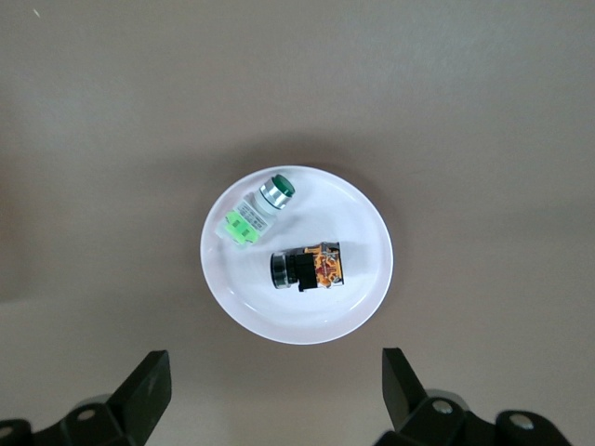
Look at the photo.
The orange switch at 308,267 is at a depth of 328 millimeters.
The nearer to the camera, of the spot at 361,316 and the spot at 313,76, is the spot at 313,76.
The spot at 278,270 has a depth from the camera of 331 millimeters.
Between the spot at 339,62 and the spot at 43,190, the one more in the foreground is the spot at 339,62.
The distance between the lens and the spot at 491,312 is 353 millimeters.
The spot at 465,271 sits 344 millimeters from the camera.
